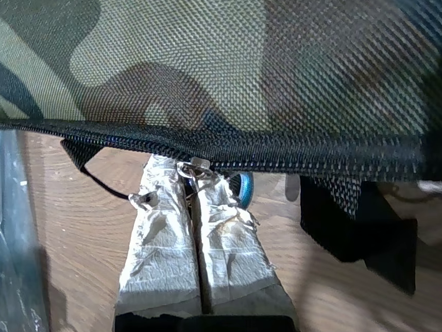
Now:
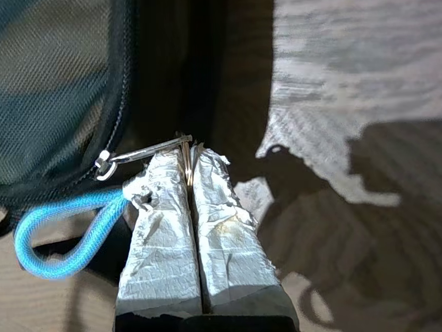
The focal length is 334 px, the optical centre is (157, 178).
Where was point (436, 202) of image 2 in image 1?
out of view
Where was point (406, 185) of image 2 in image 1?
out of view
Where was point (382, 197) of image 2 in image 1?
out of view
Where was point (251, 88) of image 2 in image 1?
out of view
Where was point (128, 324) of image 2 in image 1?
on the gripper
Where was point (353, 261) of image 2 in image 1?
out of view
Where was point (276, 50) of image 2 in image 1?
out of view
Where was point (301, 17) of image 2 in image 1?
out of view
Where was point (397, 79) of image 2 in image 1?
out of view
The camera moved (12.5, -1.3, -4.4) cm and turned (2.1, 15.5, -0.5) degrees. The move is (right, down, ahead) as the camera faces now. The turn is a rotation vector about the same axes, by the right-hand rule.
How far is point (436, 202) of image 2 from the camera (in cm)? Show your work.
In image 1: out of view, so can't triangulate
Depth ~ 20.5 cm
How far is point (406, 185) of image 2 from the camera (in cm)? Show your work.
In image 1: out of view, so can't triangulate
Depth ~ 21.1 cm
